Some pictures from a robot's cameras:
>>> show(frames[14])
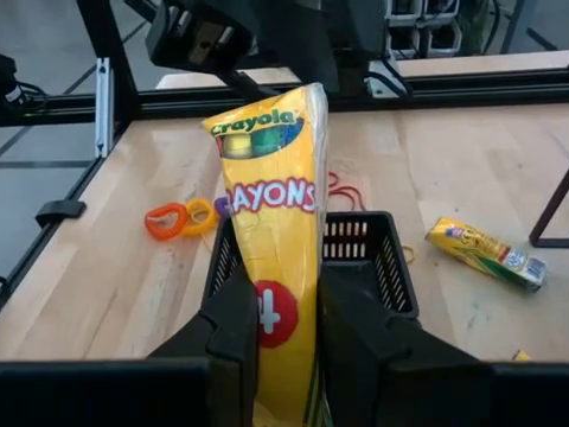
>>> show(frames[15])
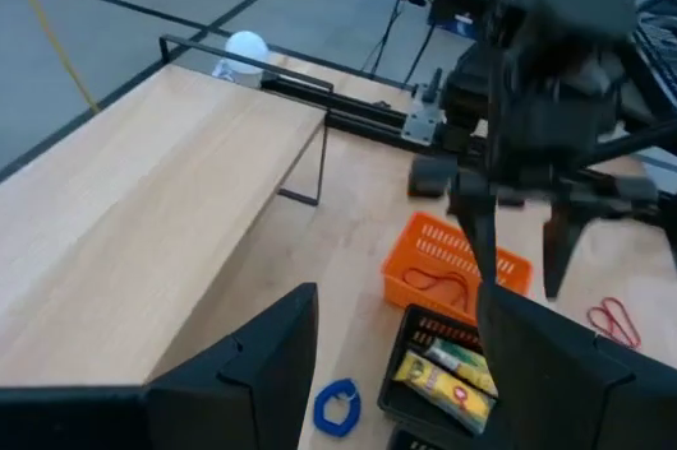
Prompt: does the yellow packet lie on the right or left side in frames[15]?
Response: Right.

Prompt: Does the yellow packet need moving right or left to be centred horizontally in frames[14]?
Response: Left.

